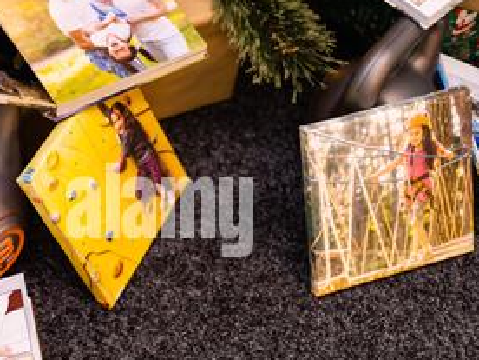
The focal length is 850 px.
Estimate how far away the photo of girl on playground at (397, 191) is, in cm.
85.1
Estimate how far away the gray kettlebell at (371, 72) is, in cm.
87.8
